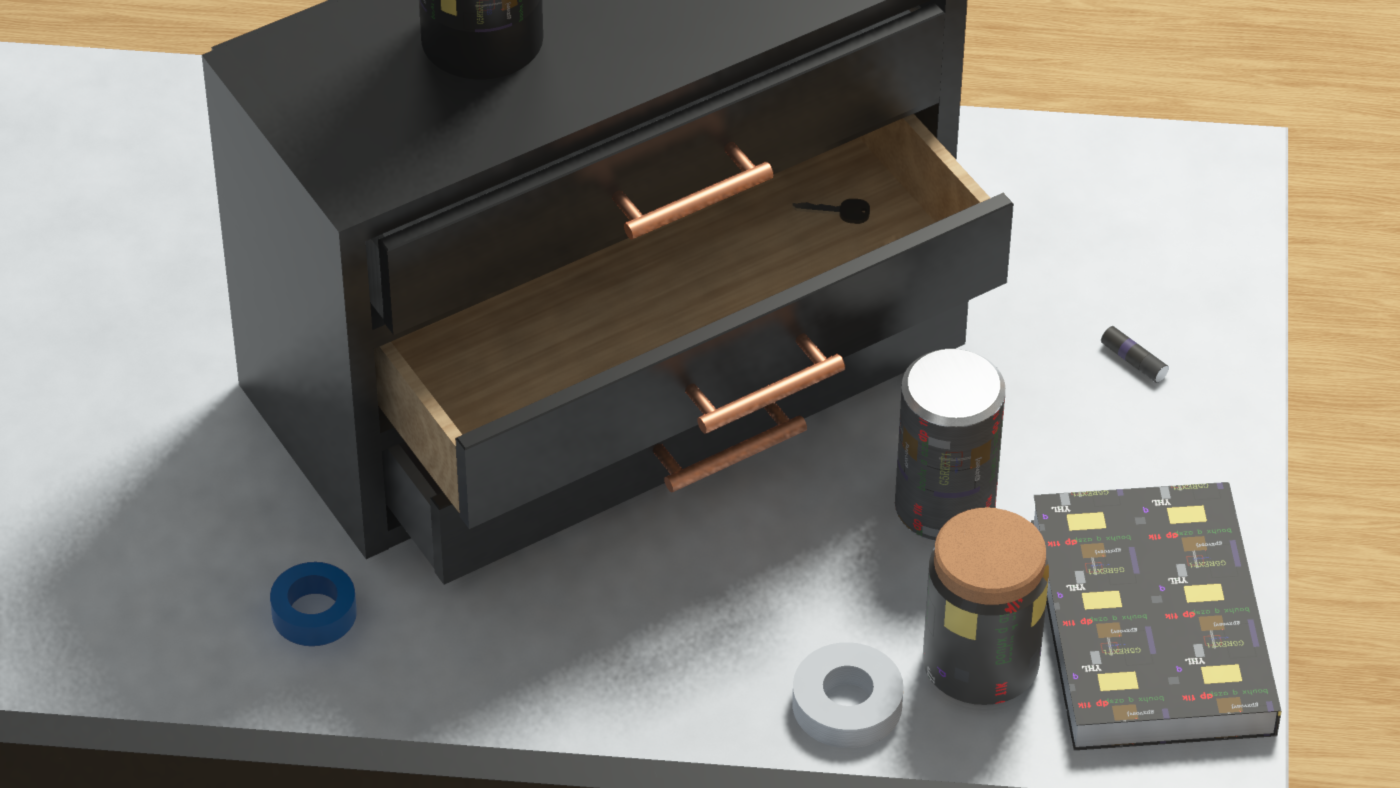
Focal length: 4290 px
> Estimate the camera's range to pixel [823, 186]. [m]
2.84 m
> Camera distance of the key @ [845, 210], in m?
2.82 m
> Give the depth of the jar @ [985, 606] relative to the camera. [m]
2.62 m
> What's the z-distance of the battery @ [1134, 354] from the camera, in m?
2.88 m
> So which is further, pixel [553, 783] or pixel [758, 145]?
pixel [758, 145]
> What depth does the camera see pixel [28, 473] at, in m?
2.82 m
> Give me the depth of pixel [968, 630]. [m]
2.64 m
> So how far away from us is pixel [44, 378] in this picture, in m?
2.88 m
